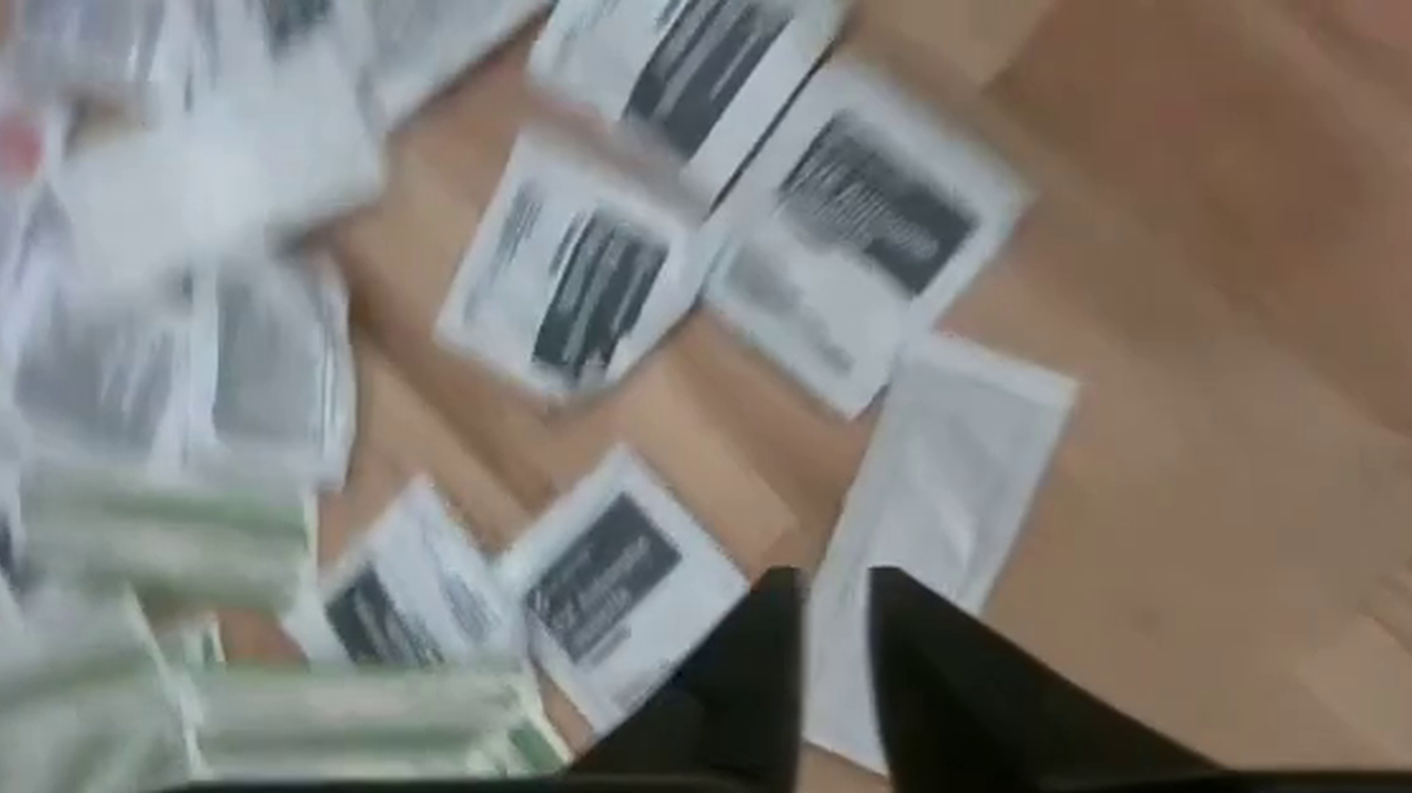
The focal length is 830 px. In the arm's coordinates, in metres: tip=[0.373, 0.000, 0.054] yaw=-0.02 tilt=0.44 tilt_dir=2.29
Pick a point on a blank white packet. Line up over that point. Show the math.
Blank white packet: pixel (939, 518)
Going straight down, the gripper lands at: (909, 539)
Error right in the picture ≈ 0.005 m
Error up in the picture ≈ 0.004 m
Picture right, in the arm's axes = (cos(yaw), sin(yaw)) = (cos(-0.02), sin(-0.02)) = (1.000, -0.020)
Picture up, in the arm's axes = (-sin(yaw), cos(yaw)) = (0.020, 1.000)
Move = error right · picture right + error up · picture up = 0.005 · (1.000, -0.020) + 0.004 · (0.020, 1.000) = (0.005, 0.004) m
Goal = tip + move = (0.373, 0.000) + (0.005, 0.004) = (0.378, 0.004) m
Distance to move = √(0.005² + 0.004²) = 0.006 m
Lined up already (within 0.02 m)? 0.006 < 0.02, so yes
